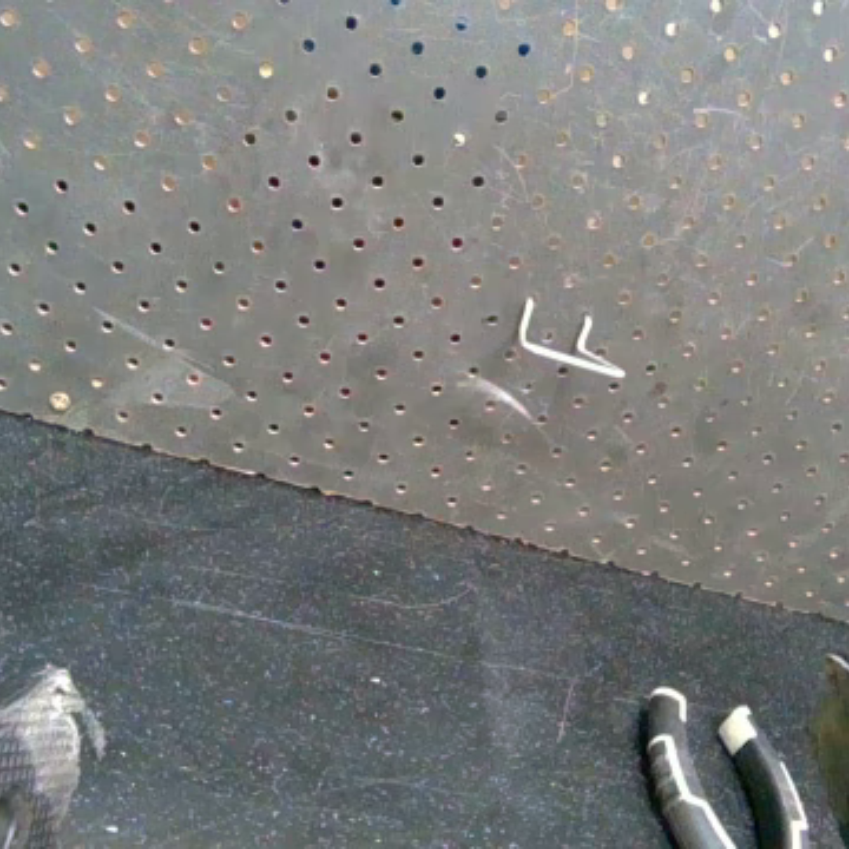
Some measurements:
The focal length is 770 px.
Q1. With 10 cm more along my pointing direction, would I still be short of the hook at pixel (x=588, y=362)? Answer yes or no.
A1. yes

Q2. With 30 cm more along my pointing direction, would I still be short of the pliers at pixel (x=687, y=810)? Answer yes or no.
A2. no

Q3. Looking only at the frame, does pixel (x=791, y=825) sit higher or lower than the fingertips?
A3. In the frame, pixel (x=791, y=825) appears lower than the fingertips.

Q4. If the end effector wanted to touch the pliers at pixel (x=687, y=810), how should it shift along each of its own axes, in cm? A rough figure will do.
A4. The fingertips will meet the pliers at pixel (x=687, y=810) after a gripper-frame move of 9 cm right, 17 cm down and 12 cm forward.

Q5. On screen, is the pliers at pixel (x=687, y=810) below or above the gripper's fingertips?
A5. In the photo, the pliers at pixel (x=687, y=810) is below the gripper's fingertips.

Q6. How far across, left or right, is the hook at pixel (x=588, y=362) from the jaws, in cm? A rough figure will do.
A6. Close to 6 cm right.

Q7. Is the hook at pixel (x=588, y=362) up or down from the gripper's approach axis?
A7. In the end effector's frame, pointing straight at the hook at pixel (x=588, y=362) requires the gripper to move down.

